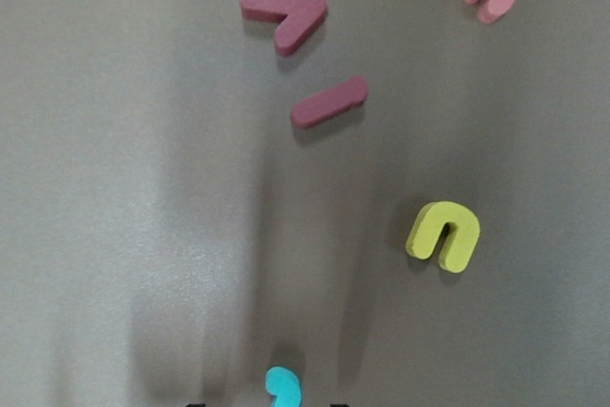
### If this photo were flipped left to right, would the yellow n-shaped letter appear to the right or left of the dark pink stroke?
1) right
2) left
2) left

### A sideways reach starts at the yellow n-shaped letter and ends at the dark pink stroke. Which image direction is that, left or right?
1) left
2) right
1) left

